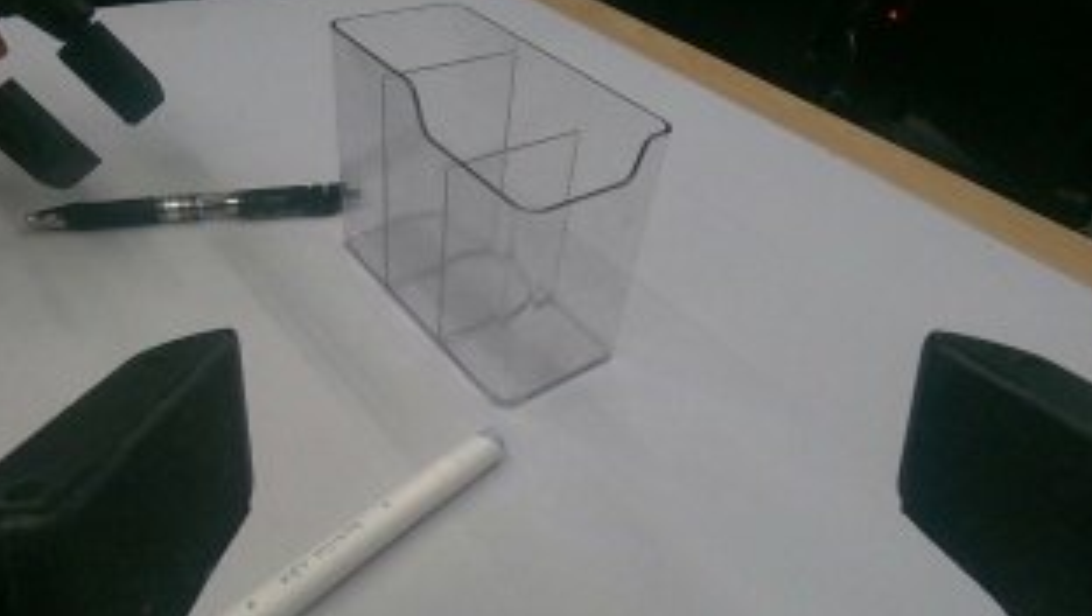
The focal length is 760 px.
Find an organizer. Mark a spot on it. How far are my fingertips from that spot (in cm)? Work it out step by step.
Where the fingertips would meet: at (550, 359), depth ≈ 11.2 cm
Organizer: at (502, 155), depth ≈ 26.6 cm
Forward = object depth - fingertip depth = 26.6 - 11.2 = 15.4 cm
Right of the fingertips ≈ -0.5 cm
Down from the fingertips ≈ -6.2 cm
Total distance = √(forward² + right² + down²) = √(15.4² + (-0.5)² + (-6.2)²) = 16.6 cm
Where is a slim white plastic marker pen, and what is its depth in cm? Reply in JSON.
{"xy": [306, 579], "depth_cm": 21.2}
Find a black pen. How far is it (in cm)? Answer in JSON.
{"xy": [274, 201], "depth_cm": 36.2}
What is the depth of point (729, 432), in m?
0.286
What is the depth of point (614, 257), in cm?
26.6
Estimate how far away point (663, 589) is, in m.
0.233
